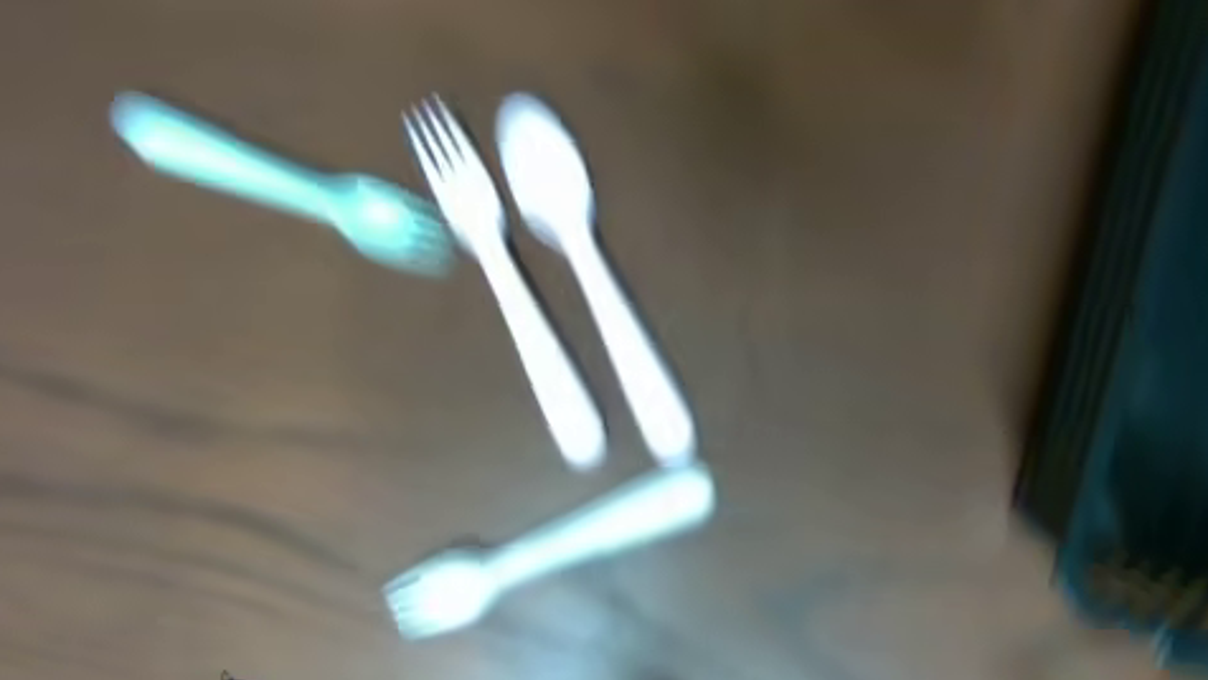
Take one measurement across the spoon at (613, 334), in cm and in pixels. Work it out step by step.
Actual span ≈ 17.6 cm
Edges: (513, 95), (668, 464)
Apparent span = sqrt((668 - 513)^2 + (464 - 95)^2) = 400 px
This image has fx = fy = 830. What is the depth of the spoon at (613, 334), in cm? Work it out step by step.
Distance from the camera = focal length * actual span / apparent span = 830 * 17.6 / 400 = 36.5 cm
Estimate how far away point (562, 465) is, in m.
0.372
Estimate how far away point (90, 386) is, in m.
0.383
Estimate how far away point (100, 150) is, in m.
0.373
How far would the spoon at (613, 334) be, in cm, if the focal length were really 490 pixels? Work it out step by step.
Distance from the camera = focal length * actual span / apparent span = 490 * 17.6 / 400 = 21.6 cm
